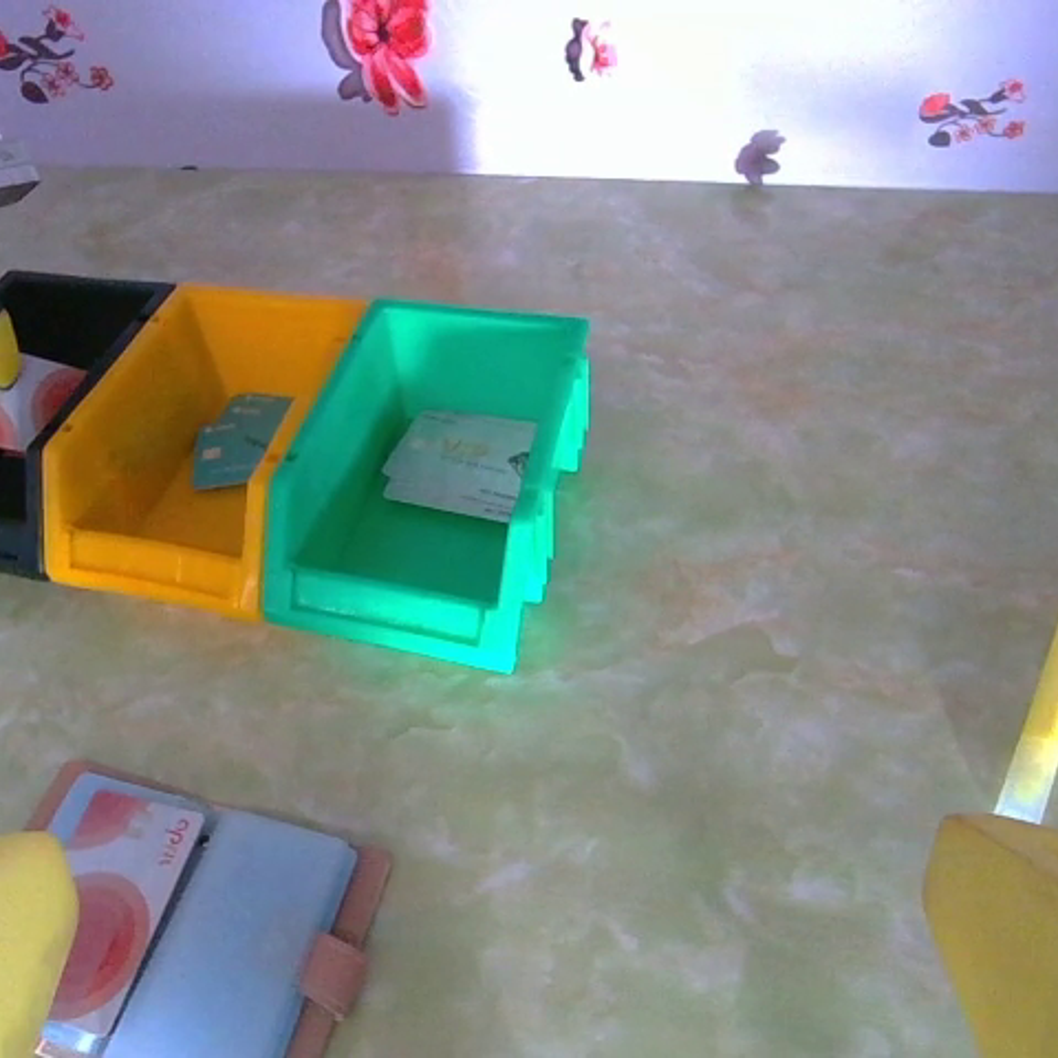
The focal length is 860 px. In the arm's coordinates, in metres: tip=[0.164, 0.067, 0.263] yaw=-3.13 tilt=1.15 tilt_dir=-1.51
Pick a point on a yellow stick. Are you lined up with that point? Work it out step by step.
Yellow stick: pixel (1054, 695)
Where the gripper would land if lowered straight down: below the image
Gap right in the image ≈ 0.212 m
Gap up in the image ≈ 0.148 m
Image right, in the arm's axes = (cos(yaw), sin(yaw)) = (cos(-3.13), sin(-3.13)) = (-1.000, -0.012)
Image up, in the arm's axes = (-sin(yaw), cos(yaw)) = (0.012, -1.000)
Move = gap right × image right + gap up × image up = 0.212 × (-1.000, -0.012) + 0.148 × (0.012, -1.000) = (-0.210, -0.151) m
New position = tip + move = (0.164, 0.067) + (-0.210, -0.151) = (-0.046, -0.084) m
Distance to move = √((-0.210)² + (-0.151)²) = 0.259 m
Lined up (within 0.02 m)? 0.259 ≥ 0.02, so no
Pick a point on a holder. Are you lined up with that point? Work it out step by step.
Holder: pixel (247, 948)
Where the gripper would land if lowered straight down: below the image
Gap right in the image ≈ -0.118 m
Gap up in the image ≈ 0.059 m
Image right, in the arm's axes = (cos(yaw), sin(yaw)) = (cos(-3.13), sin(-3.13)) = (-1.000, -0.012)
Image up, in the arm's axes = (-sin(yaw), cos(yaw)) = (0.012, -1.000)
Move = gap right × image right + gap up × image up = -0.118 × (-1.000, -0.012) + 0.059 × (0.012, -1.000) = (0.119, -0.058) m
New position = tip + move = (0.164, 0.067) + (0.119, -0.058) = (0.283, 0.009) m
Distance to move = √(0.119² + (-0.058)²) = 0.132 m
Lined up (within 0.02 m)? 0.132 ≥ 0.02, so no
